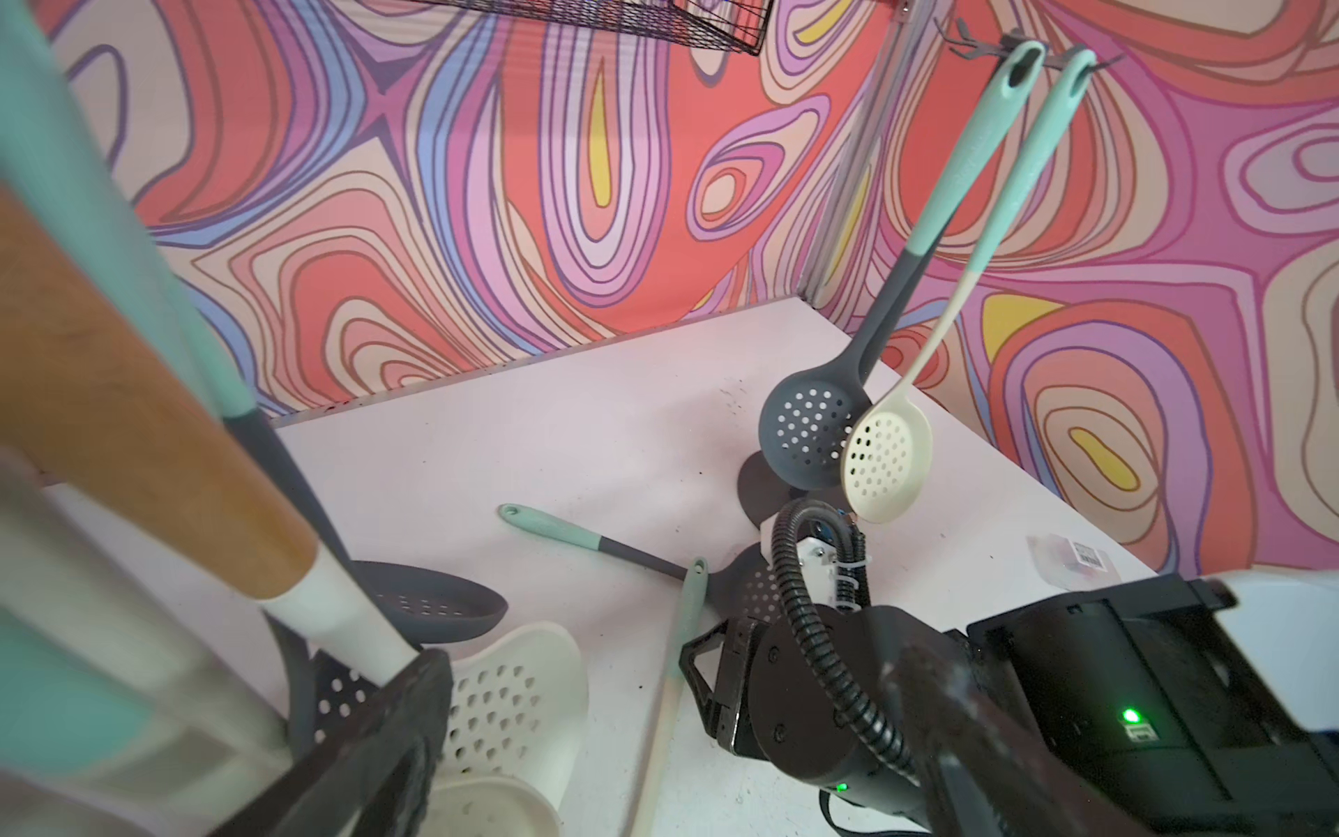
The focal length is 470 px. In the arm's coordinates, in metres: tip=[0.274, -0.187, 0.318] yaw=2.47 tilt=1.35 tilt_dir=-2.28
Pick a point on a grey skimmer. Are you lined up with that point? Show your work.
Grey skimmer: pixel (579, 537)
Going straight down, the gripper lands: below the picture
Offset right in the picture ≈ -0.041 m
Offset up in the picture ≈ 0.237 m
Picture right, in the arm's axes = (cos(yaw), sin(yaw)) = (cos(2.47), sin(2.47)) = (-0.783, 0.622)
Picture up, in the arm's axes = (-sin(yaw), cos(yaw)) = (-0.622, -0.783)
Move = offset right · picture right + offset up · picture up = -0.041 · (-0.783, 0.622) + 0.237 · (-0.622, -0.783) = (-0.115, -0.211) m
Goal = tip + move = (0.274, -0.187) + (-0.115, -0.211) = (0.159, -0.398) m
Length of the move = √((-0.115)² + (-0.211)²) = 0.240 m
Lined up (within 0.02 m)? 0.240 ≥ 0.02, so no
